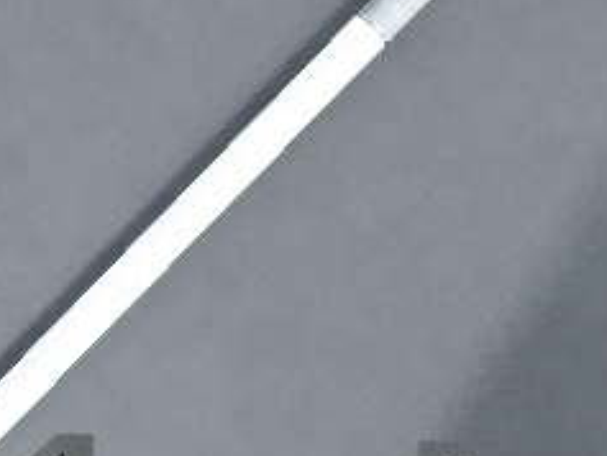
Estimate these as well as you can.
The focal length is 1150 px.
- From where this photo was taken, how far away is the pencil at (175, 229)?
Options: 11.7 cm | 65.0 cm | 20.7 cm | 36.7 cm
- 20.7 cm
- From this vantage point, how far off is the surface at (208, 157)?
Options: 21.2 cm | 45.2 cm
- 21.2 cm
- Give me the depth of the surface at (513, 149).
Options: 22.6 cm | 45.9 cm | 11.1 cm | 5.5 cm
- 22.6 cm
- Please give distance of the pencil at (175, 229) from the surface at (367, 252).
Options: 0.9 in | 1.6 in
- 1.6 in
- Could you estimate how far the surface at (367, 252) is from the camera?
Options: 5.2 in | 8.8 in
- 8.8 in
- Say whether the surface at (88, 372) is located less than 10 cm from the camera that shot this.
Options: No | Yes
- No
